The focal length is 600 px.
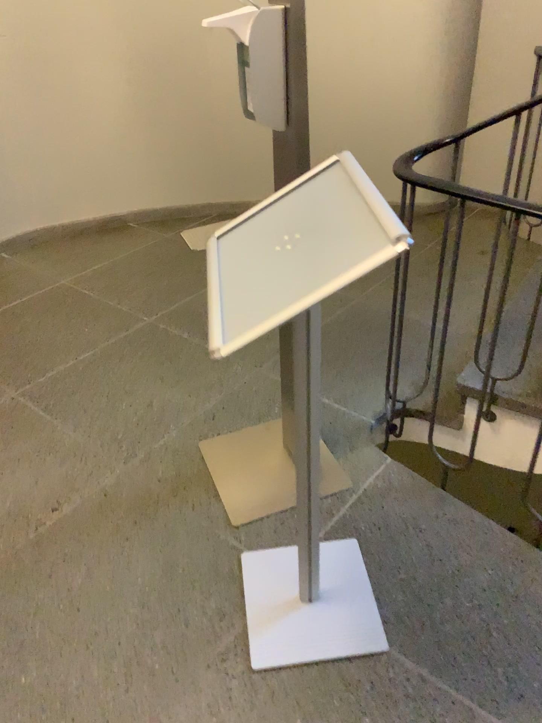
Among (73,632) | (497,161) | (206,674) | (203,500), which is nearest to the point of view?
(206,674)

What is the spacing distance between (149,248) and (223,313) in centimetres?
265

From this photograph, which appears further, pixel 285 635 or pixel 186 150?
pixel 186 150

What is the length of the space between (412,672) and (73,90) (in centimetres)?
323

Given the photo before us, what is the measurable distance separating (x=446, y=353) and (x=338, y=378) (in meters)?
0.49

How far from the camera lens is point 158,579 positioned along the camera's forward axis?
162cm

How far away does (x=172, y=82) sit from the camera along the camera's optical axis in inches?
134

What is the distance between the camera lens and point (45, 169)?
3447 millimetres

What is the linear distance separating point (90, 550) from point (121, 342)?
1.11 metres

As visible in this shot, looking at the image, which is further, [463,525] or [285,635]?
[463,525]

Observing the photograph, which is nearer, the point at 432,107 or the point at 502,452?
the point at 502,452

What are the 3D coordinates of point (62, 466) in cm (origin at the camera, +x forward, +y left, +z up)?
(199, 69, -37)

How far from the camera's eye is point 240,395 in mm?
2273

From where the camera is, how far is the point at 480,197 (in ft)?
4.71

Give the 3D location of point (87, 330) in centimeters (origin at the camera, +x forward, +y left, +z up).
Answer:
(272, 83, 11)

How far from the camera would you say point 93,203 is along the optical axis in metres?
3.66

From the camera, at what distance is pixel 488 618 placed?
1484mm

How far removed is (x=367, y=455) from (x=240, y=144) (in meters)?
2.38

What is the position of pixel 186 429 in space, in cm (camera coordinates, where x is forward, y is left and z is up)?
(212, 30, -27)

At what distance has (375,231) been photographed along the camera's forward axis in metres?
0.86

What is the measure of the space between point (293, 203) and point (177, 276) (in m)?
2.09

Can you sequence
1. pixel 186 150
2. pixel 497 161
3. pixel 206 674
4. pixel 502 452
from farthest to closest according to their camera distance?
pixel 186 150 → pixel 497 161 → pixel 502 452 → pixel 206 674

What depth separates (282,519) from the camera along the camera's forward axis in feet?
5.79
